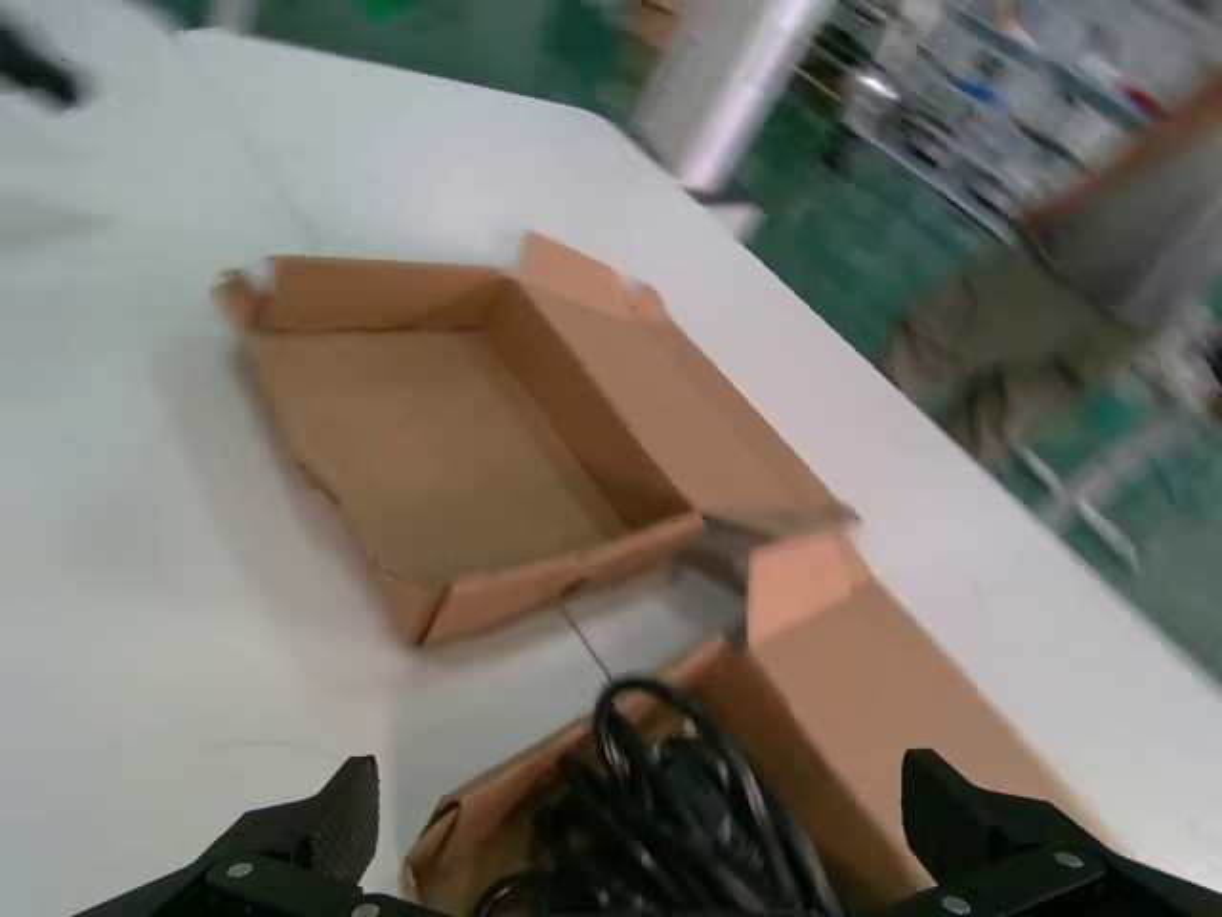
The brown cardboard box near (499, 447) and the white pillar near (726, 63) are 190.9 centimeters apart.
